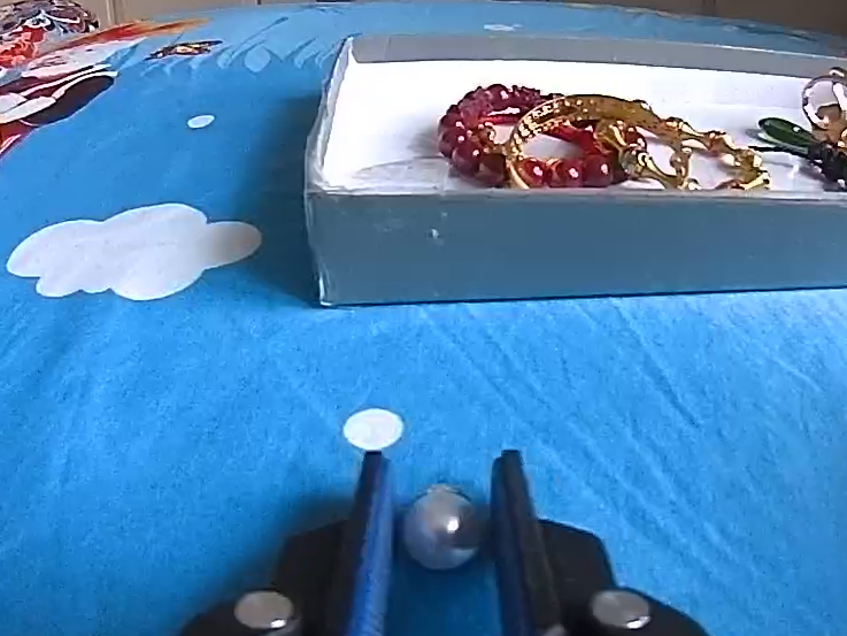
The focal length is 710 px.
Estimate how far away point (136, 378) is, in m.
0.160
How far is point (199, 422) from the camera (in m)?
0.149
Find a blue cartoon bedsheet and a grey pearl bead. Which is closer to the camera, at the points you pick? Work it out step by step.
Blue cartoon bedsheet: at (101, 420), depth ≈ 14.8 cm
Grey pearl bead: at (444, 523), depth ≈ 11.6 cm
Depths: 11.6 < 14.8
Closer to the camera: grey pearl bead
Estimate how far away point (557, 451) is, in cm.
14.3
